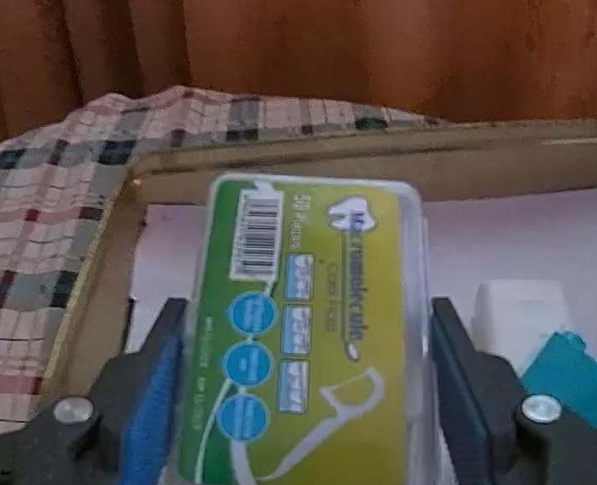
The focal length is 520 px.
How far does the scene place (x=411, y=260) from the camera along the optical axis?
0.11 meters

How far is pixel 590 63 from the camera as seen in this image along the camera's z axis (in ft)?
1.10

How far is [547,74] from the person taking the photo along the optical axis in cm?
35.2

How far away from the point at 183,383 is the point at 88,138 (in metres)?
0.26

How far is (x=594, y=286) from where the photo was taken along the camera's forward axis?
0.677ft

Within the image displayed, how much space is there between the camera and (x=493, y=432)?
7.6 centimetres

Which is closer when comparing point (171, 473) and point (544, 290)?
point (171, 473)

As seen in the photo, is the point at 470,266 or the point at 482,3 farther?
the point at 482,3

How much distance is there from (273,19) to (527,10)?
0.22 metres

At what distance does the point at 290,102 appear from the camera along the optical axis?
345 millimetres

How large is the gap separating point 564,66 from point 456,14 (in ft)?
0.32

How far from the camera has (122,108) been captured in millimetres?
347

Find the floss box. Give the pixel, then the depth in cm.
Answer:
[312,345], 10.2 cm

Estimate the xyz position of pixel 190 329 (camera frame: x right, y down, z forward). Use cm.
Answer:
(-2.2, 1.8, 10.5)

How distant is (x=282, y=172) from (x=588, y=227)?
156mm

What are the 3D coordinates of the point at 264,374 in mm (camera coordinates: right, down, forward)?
(-7, 26, 99)

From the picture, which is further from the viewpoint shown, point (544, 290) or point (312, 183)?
point (544, 290)

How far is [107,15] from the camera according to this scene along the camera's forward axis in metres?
0.47
